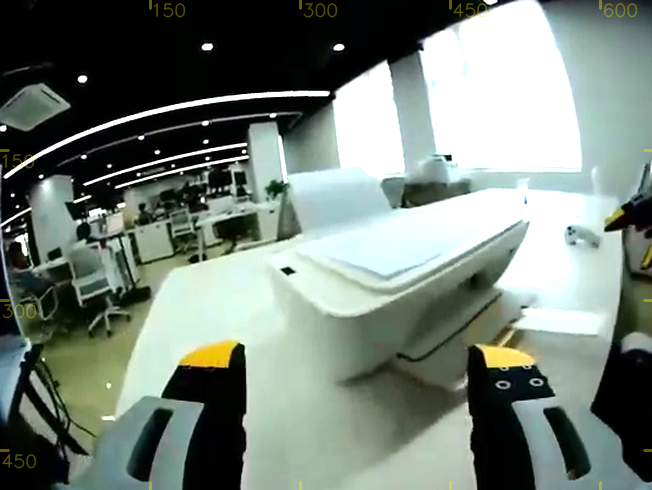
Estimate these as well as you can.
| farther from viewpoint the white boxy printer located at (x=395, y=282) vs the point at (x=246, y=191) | The point at (x=246, y=191) |
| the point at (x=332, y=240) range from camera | 406 mm |
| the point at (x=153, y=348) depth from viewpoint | 404 mm |
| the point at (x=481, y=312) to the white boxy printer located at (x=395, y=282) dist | 218 mm |
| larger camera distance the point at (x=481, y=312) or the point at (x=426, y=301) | The point at (x=481, y=312) |
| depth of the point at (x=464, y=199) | 1538 mm |
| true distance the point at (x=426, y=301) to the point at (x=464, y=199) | 1577 mm |
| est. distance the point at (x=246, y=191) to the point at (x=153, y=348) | 5378 mm |
